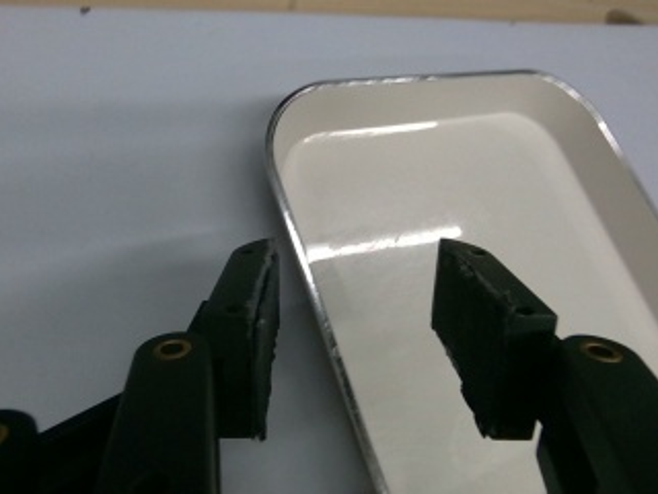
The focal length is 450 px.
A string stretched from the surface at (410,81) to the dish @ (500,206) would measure 2.4 inches.
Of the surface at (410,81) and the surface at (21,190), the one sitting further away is the surface at (410,81).
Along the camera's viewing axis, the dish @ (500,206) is 7.2 inches out.
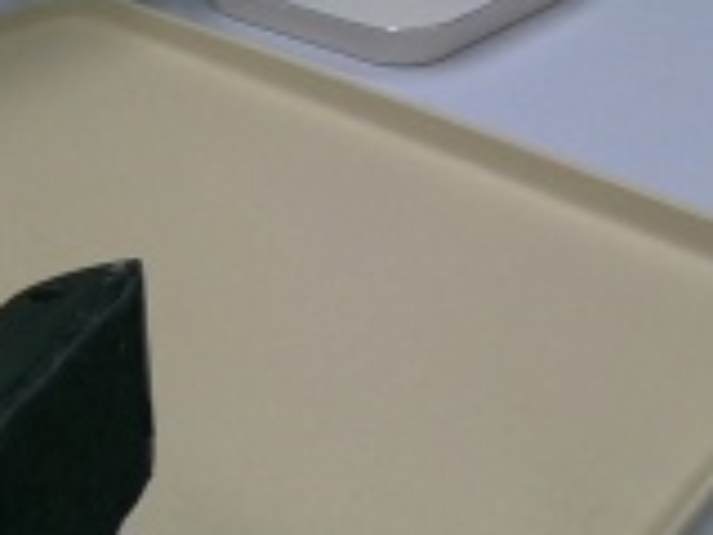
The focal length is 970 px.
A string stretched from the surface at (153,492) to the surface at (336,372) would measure 2.2 inches.
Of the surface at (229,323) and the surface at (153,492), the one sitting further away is the surface at (229,323).
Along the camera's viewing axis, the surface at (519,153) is 12.6 inches out.
